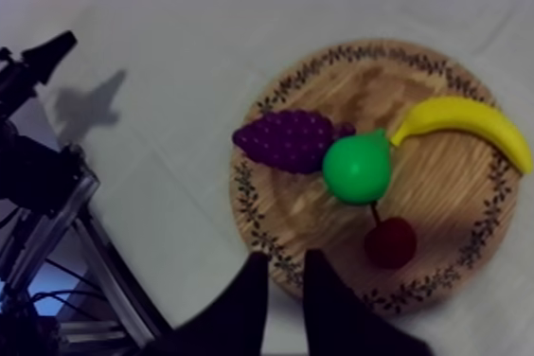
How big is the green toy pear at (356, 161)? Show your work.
Real size ≈ 6.2 cm
Endpoints: (350, 136), (367, 203)
Apparent size = √((367 - 350)² + (203 - 136)²) = 69 px
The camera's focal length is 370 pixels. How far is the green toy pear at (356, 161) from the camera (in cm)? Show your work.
Distance from the camera = focal length · real size / apparent size = 370 · 6.2 / 69 = 33.2 cm
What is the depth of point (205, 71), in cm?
47.1
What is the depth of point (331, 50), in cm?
42.1
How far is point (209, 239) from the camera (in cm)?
39.4
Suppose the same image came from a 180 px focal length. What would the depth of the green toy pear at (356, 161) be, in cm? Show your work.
Distance from the camera = focal length · real size / apparent size = 180 · 6.2 / 69 = 16.2 cm
